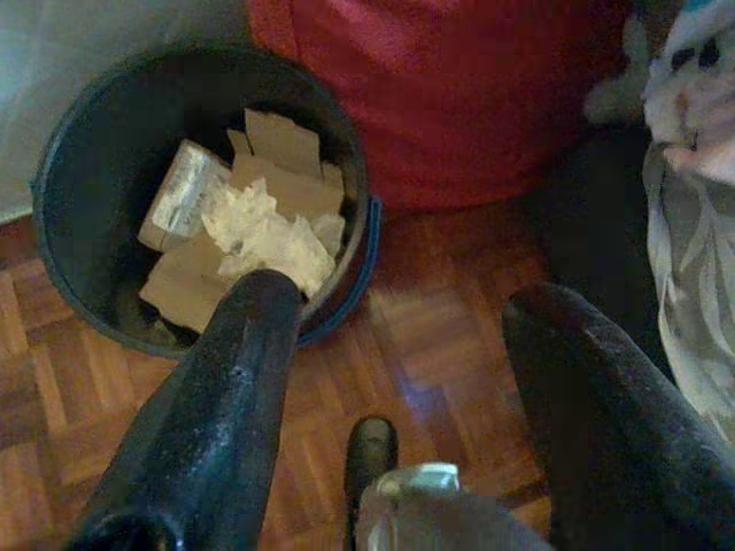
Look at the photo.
The range from the camera to the point at <557, 305> is 0.085 metres.
In terms of distance to the camera, between the black waste bin at <70, 229> and the point at <333, 371> the larger belongs to the point at <333, 371>.
The point at <294, 437> is at a depth of 0.620 metres.
Checking the point at <137, 282> against the point at <557, 350>, the one with less depth is the point at <557, 350>.
A straight line from the black waste bin at <70, 229> to the point at <46, 493> would be 0.416 metres long.
